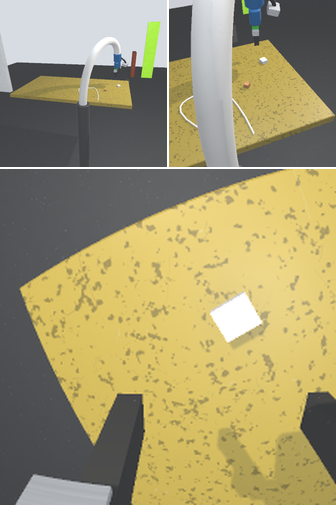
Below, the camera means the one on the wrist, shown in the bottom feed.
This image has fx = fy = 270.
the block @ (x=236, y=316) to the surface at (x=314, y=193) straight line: 11 centimeters
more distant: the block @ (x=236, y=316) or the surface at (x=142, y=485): the surface at (x=142, y=485)
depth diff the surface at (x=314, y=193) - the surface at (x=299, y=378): -4 centimeters
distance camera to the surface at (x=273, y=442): 21 centimeters
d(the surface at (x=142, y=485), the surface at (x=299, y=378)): 20 centimeters
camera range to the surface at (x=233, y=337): 18 centimeters
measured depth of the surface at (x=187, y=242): 19 centimeters
